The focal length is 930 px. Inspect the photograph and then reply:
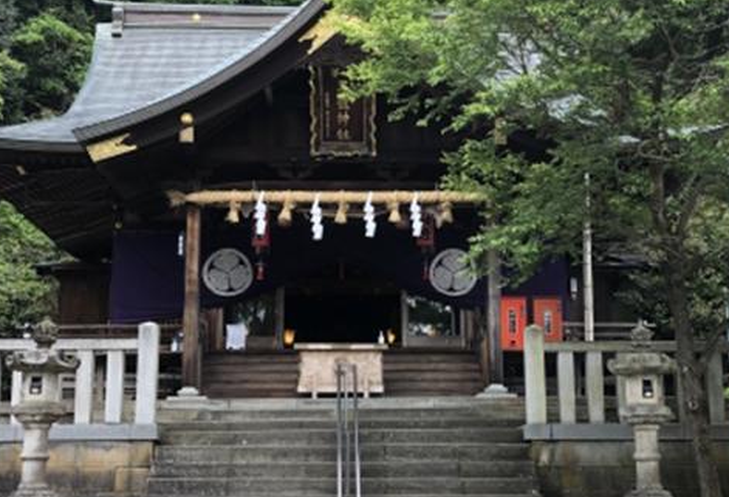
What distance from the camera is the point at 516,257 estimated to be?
9.40m

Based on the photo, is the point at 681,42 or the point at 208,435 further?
the point at 208,435

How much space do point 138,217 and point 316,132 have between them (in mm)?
3917

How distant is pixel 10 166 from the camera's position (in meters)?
14.2

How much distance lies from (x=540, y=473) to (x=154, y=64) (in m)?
11.6

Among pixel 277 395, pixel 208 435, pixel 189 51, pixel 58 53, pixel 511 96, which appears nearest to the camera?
pixel 511 96

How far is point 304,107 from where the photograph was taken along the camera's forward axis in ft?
45.8

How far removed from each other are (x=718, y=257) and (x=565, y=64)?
128 inches

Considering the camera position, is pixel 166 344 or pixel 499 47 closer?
pixel 499 47

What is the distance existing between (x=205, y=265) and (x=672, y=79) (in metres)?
8.20

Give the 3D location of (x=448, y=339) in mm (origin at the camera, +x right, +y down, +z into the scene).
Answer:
(1497, 1634, 16475)

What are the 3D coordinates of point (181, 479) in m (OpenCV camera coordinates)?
(-2.01, 2.55, 10.31)

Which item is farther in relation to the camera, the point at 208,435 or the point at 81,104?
the point at 81,104

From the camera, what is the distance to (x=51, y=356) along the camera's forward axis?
30.8 feet

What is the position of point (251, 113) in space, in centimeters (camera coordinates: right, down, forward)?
(-164, -197, 1395)

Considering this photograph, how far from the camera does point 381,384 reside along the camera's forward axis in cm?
1404

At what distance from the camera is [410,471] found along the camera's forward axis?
10.4 metres

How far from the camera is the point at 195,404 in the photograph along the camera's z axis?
1220 centimetres

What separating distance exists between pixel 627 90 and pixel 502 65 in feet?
4.20

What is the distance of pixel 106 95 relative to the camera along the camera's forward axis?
16955 millimetres

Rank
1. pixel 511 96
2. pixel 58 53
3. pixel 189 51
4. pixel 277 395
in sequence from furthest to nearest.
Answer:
pixel 58 53 → pixel 189 51 → pixel 277 395 → pixel 511 96

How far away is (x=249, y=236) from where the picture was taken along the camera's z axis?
1509 centimetres

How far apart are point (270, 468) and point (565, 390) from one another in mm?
3527
